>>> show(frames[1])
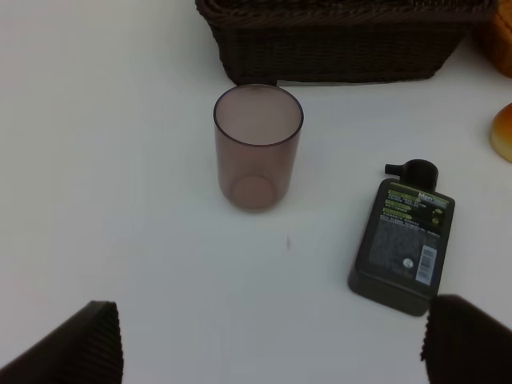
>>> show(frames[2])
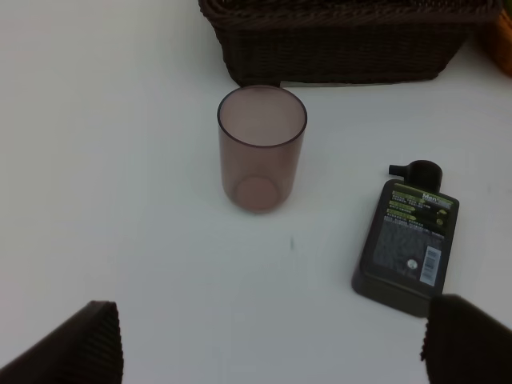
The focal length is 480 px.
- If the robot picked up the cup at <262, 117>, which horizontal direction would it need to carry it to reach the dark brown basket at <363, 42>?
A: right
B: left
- A
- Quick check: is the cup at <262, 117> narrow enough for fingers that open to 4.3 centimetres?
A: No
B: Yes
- A
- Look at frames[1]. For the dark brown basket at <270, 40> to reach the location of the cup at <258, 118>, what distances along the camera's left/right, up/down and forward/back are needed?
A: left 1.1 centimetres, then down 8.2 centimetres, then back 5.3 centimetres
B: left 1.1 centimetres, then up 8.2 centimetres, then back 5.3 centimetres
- A
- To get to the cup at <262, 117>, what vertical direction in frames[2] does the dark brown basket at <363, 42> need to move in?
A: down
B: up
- A
